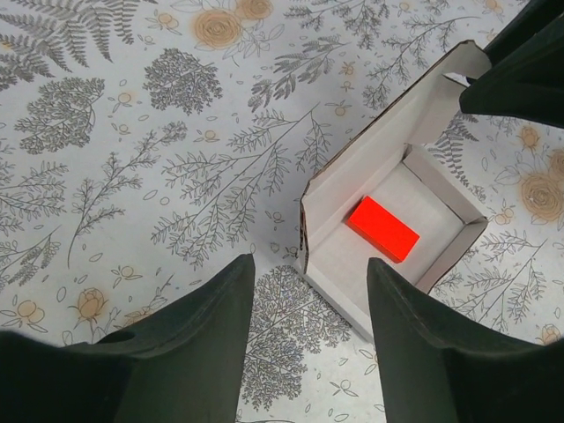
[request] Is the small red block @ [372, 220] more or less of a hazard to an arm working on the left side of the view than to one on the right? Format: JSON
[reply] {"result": "less"}
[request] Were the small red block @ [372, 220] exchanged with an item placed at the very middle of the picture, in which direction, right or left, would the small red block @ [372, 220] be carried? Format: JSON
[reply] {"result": "left"}
